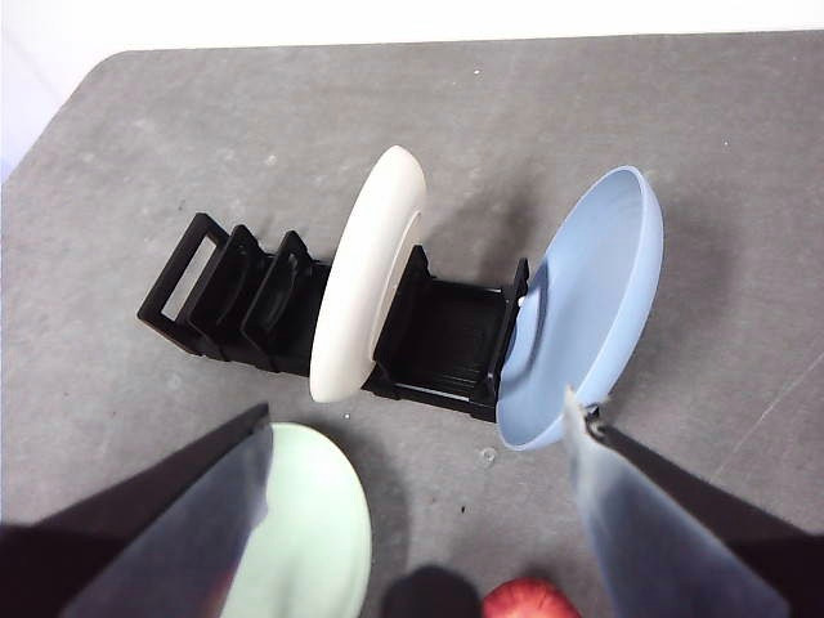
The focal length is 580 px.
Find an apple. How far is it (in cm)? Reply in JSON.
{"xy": [524, 598], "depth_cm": 34.3}
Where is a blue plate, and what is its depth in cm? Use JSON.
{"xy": [585, 309], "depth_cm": 39.4}
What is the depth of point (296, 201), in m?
0.645
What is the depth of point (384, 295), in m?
0.378
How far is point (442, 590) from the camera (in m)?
0.413
